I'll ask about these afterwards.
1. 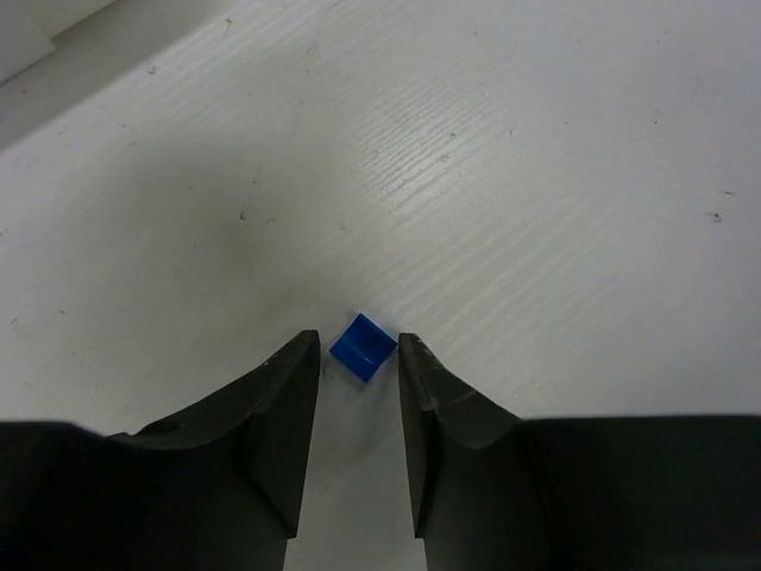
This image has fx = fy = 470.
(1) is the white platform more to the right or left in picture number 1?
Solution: right
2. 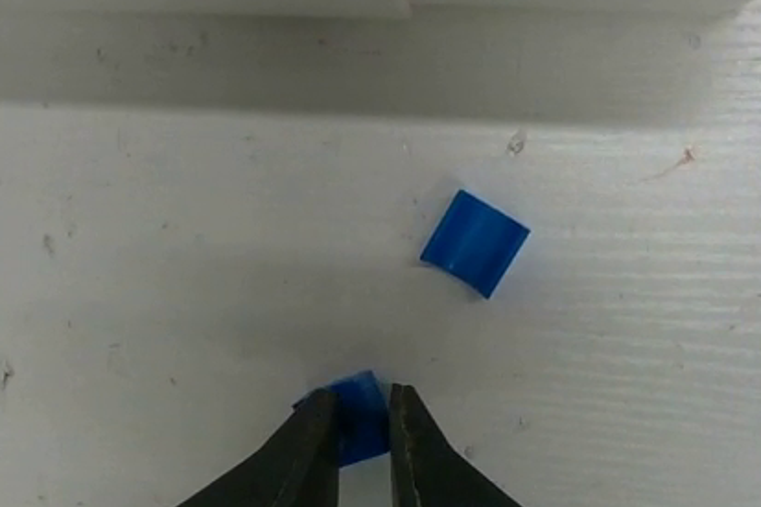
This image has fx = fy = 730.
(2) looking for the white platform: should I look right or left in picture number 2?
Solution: right
